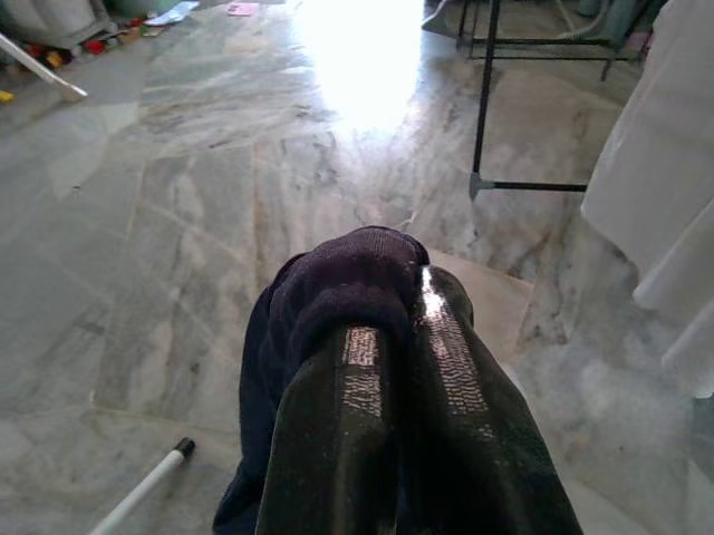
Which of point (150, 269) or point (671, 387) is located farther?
point (150, 269)

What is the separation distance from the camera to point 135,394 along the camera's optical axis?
83.2 cm

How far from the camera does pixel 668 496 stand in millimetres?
698

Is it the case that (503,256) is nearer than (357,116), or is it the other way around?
(503,256)

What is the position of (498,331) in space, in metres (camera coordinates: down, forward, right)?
(0.121, 0.882, 0.259)

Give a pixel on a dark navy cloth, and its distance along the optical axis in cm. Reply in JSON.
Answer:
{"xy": [335, 279], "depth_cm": 7.9}

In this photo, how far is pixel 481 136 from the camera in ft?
3.394

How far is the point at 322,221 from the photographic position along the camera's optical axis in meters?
1.085

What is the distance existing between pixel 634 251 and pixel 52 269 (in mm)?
1200

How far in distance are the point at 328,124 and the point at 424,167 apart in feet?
1.107

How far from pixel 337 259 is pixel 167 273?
1010 millimetres

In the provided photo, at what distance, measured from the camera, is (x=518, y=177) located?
3.832ft

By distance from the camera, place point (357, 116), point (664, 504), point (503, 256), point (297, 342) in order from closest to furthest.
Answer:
1. point (297, 342)
2. point (664, 504)
3. point (503, 256)
4. point (357, 116)

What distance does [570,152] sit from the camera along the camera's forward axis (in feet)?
4.023

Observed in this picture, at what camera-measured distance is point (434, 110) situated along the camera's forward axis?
1.365 meters

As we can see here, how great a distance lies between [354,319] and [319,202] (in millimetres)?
1077

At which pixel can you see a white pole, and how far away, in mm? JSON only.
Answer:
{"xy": [140, 489], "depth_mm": 665}

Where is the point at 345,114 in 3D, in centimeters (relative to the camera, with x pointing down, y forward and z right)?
(-46.5, 137.0, -5.6)

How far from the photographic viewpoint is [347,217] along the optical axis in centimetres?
109.1
